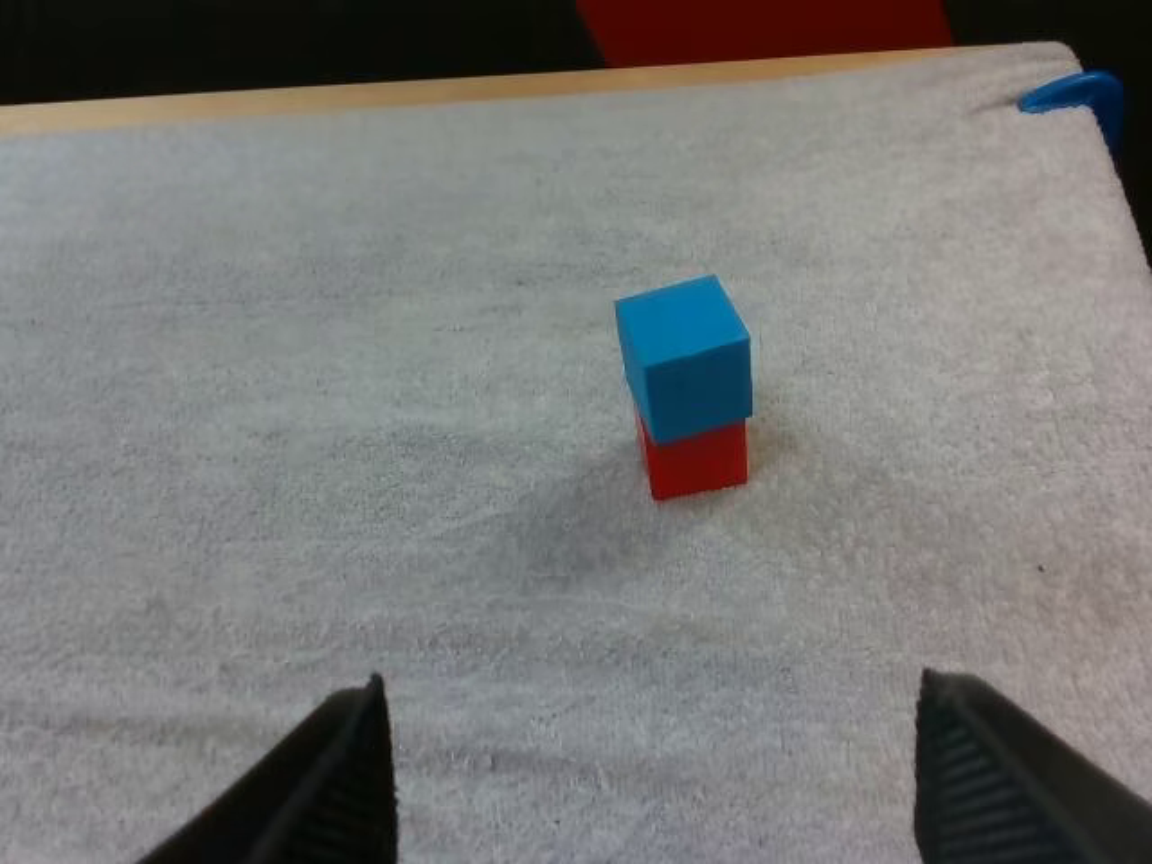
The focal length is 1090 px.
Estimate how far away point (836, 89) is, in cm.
64.9
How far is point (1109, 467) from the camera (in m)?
0.419
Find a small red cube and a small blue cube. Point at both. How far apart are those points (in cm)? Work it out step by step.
Small red cube: pixel (710, 459), depth ≈ 42.4 cm
Small blue cube: pixel (681, 332), depth ≈ 38.8 cm
Difference across the image ≈ 4.8 cm
Depth difference = 42.4 − 38.8 = 3.6 cm
Straight-line distance = √(difference across the image² + depth difference²) = √(4.8² + 3.6²) = 6.0 cm
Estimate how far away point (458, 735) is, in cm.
37.2
